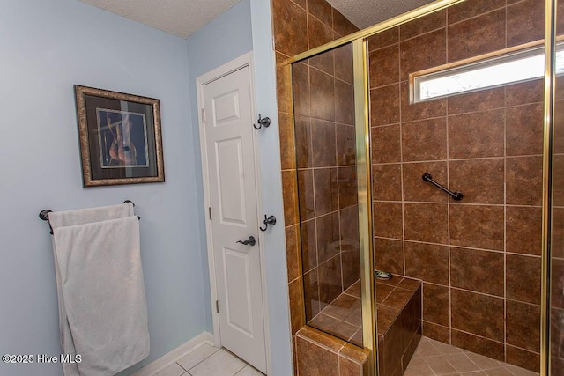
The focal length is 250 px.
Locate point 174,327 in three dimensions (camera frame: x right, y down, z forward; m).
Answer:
(-0.82, 1.06, 1.94)

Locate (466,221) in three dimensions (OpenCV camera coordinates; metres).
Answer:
(1.34, 0.24, 1.85)

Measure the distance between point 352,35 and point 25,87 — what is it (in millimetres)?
1682

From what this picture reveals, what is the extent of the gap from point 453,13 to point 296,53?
1.23 meters

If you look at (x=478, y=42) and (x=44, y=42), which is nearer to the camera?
(x=44, y=42)

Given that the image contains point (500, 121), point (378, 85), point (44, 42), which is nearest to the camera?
point (44, 42)

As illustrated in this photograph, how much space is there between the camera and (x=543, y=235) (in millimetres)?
897

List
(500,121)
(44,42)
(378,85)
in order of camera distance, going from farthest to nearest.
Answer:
(378,85) → (500,121) → (44,42)

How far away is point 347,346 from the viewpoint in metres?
1.37

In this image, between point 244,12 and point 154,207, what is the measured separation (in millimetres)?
1452

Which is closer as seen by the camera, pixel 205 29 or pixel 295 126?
pixel 295 126

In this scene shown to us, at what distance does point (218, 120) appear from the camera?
6.13 feet

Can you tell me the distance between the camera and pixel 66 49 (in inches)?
57.1

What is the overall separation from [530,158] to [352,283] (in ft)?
4.49

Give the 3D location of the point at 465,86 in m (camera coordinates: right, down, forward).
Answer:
(1.30, -0.72, 1.79)

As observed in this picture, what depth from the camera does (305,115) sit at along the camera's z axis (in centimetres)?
151

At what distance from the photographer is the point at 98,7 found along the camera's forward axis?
5.14 ft

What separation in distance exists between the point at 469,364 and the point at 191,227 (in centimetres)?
223

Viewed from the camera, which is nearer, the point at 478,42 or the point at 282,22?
the point at 282,22

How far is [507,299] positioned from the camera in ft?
5.61

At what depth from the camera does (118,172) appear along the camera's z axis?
1636 mm

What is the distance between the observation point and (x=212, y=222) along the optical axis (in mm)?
2016

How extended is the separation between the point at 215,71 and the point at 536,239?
2.39 metres
